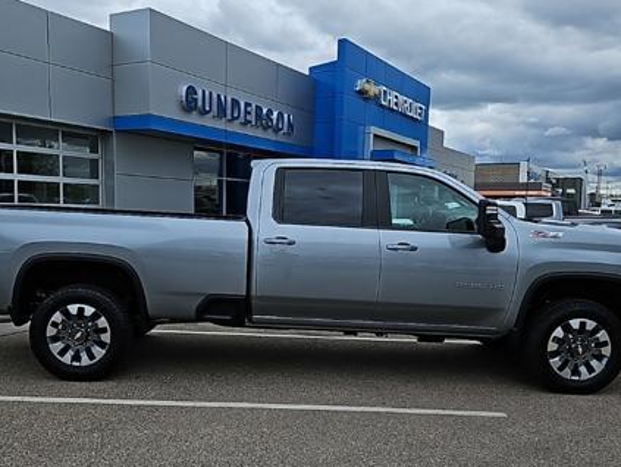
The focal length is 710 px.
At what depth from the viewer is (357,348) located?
781cm

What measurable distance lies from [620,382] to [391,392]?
2.34 m

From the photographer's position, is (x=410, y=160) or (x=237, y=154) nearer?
(x=237, y=154)

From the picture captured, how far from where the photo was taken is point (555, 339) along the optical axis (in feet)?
20.2

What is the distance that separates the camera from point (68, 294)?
5900 millimetres

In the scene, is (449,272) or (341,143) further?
(341,143)

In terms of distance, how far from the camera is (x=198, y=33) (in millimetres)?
18643

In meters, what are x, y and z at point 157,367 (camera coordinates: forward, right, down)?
(6.59, -1.45, 1.28)

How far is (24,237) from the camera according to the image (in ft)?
19.3

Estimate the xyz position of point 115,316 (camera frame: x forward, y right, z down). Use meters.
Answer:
(5.89, -1.65, 0.70)

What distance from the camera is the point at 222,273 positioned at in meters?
6.06

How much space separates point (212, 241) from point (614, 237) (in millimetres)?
3499

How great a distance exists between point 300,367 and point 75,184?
1116 centimetres

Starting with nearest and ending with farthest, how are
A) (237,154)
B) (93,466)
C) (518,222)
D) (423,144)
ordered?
(93,466) → (518,222) → (237,154) → (423,144)

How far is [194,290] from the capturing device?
605 centimetres

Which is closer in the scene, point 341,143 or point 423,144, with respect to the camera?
point 341,143

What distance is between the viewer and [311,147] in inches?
986

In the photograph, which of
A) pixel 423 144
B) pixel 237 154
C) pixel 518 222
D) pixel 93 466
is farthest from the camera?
pixel 423 144

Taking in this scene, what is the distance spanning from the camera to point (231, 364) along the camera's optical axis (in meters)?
6.82

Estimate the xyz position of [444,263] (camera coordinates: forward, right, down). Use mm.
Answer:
(6144, 1150, 263)

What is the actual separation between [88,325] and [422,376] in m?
3.09

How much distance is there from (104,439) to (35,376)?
74.9 inches

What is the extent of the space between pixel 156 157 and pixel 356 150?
9028 mm
